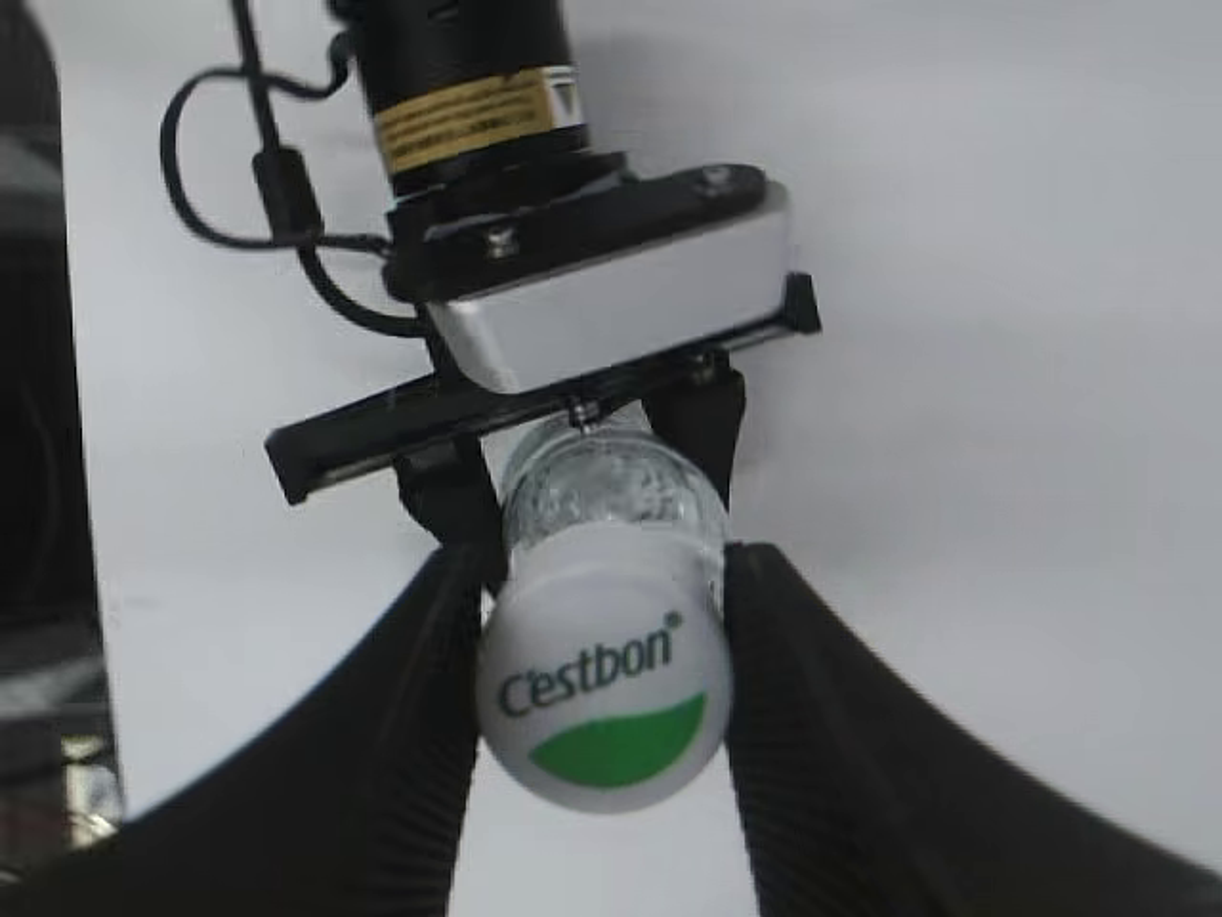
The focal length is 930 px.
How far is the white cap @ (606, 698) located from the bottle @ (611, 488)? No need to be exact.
0.13 metres.
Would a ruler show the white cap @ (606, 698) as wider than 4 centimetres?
No.
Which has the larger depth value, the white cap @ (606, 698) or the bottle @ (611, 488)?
The bottle.
